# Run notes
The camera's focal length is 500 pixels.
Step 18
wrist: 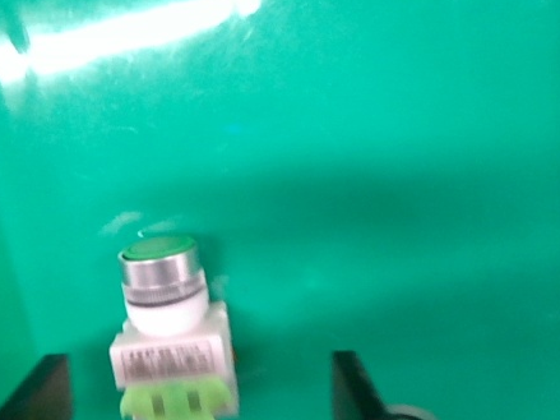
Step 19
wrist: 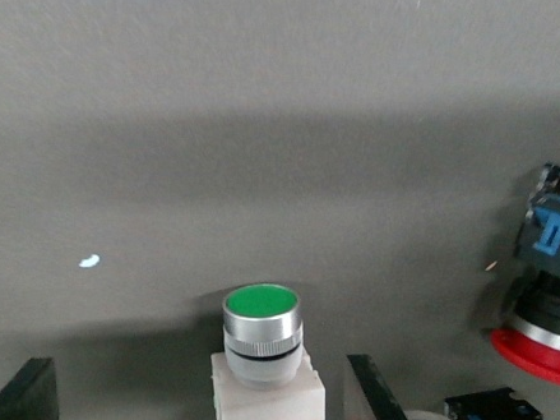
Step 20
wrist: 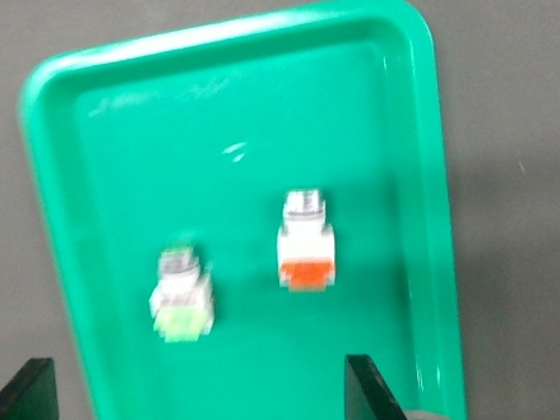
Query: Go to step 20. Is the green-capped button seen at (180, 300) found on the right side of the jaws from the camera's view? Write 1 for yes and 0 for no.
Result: 0
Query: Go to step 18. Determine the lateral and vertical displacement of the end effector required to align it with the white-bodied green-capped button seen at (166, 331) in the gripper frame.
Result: 0.011 m left, 0.020 m up
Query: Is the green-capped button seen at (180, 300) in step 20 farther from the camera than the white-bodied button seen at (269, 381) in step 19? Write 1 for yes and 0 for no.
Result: 1
